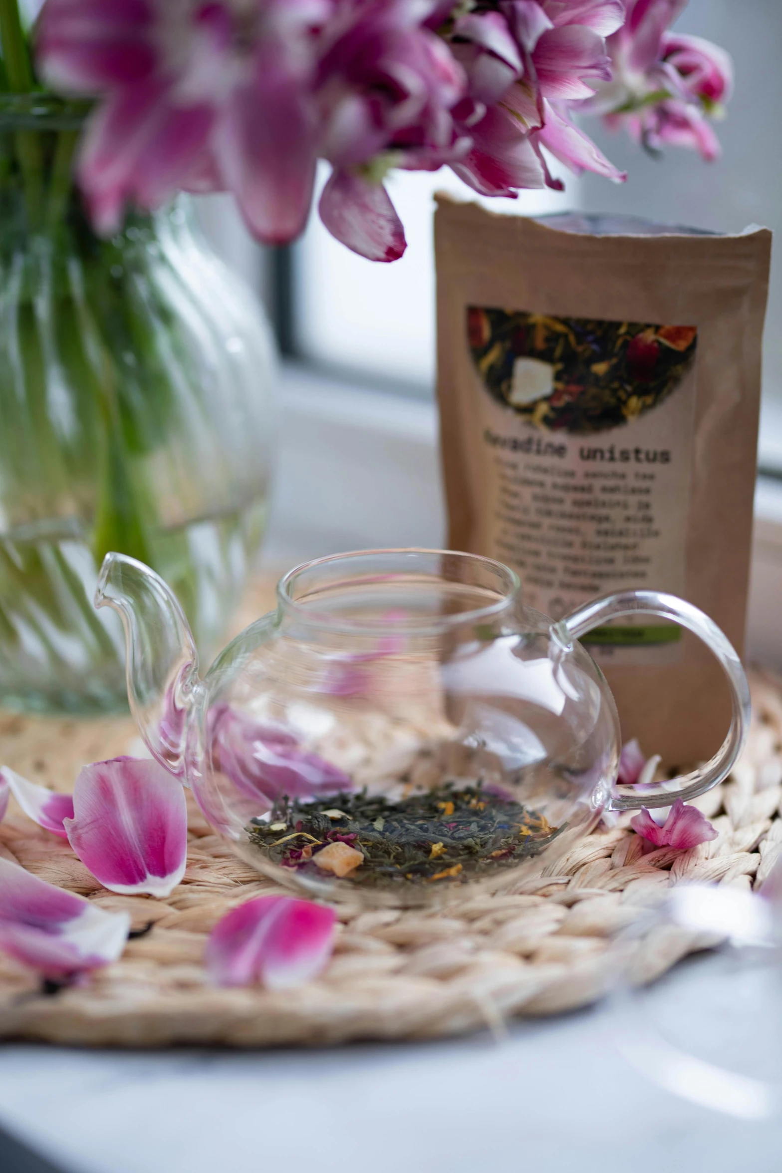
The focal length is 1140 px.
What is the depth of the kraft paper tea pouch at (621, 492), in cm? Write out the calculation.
Edges: (703, 230), (667, 765)
Physical size: about 22.4 cm
Size in the image = sqrt((703 - 667)^2 + (765 - 230)^2) = 536 px
Distance from the camera = focal length * physical size / size in the image = 1140 * 22.4 / 536 = 47.6 cm
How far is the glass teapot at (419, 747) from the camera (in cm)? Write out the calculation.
Edges: (130, 710), (748, 702)
Physical size: about 22.2 cm
Size in the image = sqrt((748 - 130)^2 + (710 - 702)^2) = 618 px
Distance from the camera = focal length * physical size / size in the image = 1140 * 22.2 / 618 = 41.0 cm
